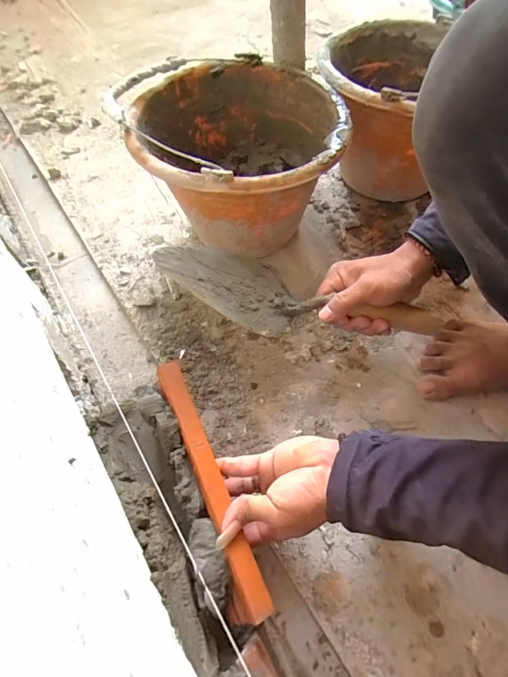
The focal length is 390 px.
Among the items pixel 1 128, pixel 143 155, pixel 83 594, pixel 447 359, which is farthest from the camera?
pixel 1 128

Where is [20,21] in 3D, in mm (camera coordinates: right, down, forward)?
(-472, -645, 789)

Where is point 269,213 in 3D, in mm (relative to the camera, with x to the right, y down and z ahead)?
(20, -150, 453)

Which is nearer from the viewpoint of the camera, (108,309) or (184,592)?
(184,592)

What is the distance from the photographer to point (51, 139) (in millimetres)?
666

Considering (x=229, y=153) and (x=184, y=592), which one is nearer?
(x=184, y=592)

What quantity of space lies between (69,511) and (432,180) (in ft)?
0.992

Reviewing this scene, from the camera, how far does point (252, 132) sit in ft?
1.788

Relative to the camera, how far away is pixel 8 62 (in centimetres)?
75.1

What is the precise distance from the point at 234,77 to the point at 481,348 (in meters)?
0.462

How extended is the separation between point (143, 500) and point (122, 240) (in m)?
0.370

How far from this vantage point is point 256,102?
51.2cm

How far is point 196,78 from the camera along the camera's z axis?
48.4cm

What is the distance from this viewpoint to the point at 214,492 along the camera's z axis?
0.347m

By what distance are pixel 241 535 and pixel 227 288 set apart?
22.2cm

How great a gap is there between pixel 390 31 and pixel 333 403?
0.541 m

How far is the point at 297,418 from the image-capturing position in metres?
0.450

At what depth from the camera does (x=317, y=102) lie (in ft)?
1.530

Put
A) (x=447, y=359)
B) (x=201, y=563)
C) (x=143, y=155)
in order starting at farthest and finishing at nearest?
(x=447, y=359)
(x=143, y=155)
(x=201, y=563)

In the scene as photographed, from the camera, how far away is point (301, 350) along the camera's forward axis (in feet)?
1.574

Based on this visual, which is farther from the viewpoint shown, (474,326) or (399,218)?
(399,218)

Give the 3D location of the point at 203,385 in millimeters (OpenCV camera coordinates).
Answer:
(-59, 55, 467)

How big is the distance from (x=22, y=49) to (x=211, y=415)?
82.3cm
